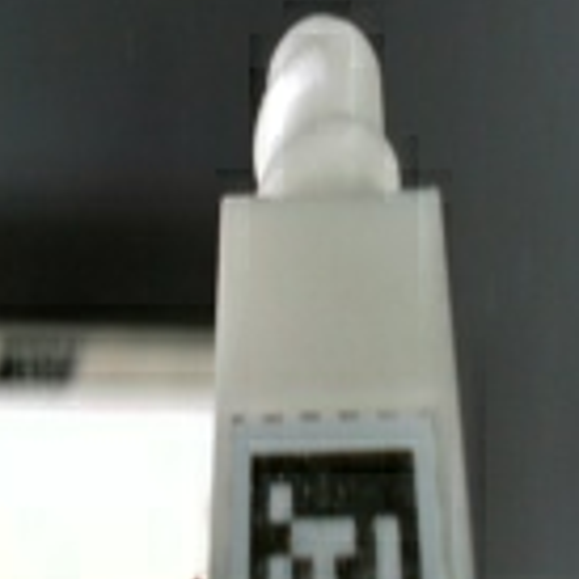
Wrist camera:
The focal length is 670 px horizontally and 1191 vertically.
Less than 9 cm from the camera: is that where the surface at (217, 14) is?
No
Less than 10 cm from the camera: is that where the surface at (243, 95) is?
No
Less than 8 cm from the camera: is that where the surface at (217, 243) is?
No
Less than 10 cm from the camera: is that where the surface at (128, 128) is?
No
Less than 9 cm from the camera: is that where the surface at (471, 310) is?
No
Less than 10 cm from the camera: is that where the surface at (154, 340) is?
No
